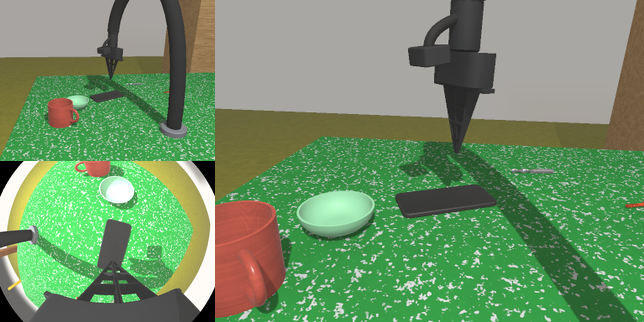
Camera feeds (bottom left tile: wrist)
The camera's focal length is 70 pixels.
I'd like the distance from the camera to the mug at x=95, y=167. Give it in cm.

About 13.8 cm.

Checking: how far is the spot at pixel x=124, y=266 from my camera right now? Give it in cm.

About 23.2 cm.

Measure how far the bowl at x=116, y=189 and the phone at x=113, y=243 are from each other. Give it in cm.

About 17.5 cm.

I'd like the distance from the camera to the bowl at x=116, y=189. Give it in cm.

About 19.3 cm.

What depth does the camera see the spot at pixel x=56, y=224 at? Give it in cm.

About 21.2 cm.

